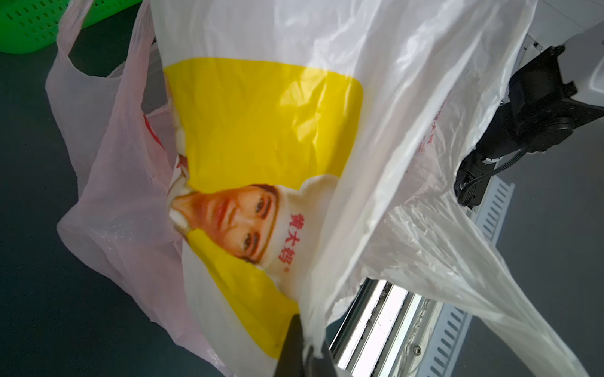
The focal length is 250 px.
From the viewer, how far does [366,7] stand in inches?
3.08

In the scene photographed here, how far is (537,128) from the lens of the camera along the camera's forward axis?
0.929 feet

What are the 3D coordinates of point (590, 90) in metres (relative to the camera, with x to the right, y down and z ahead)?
(0.272, -0.086, 0.232)

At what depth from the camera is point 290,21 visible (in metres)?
0.079

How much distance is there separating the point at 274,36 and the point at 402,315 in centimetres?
32.1

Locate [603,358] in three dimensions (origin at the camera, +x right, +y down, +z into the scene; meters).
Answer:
(0.431, 0.228, 0.349)

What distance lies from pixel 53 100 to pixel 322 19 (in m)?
0.335

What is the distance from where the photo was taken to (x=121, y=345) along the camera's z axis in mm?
234

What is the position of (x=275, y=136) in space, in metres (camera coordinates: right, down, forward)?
(-0.009, -0.017, 0.088)

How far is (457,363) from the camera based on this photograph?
0.990 feet

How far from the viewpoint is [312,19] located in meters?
0.079

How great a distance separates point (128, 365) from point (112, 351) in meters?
0.019

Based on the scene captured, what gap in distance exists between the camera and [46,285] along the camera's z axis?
0.233 m

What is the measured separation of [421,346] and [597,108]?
297 millimetres

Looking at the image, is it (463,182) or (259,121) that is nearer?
(259,121)

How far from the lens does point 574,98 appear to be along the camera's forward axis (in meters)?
0.242

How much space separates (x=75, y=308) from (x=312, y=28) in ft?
0.993

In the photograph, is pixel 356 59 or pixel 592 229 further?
pixel 592 229

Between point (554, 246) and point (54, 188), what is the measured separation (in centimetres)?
65.9

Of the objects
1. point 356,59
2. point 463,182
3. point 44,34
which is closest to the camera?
point 356,59

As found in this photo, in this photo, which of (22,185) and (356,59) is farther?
(22,185)

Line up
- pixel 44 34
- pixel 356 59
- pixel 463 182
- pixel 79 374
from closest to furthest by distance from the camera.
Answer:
pixel 356 59
pixel 79 374
pixel 44 34
pixel 463 182

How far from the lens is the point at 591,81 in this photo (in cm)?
22.8
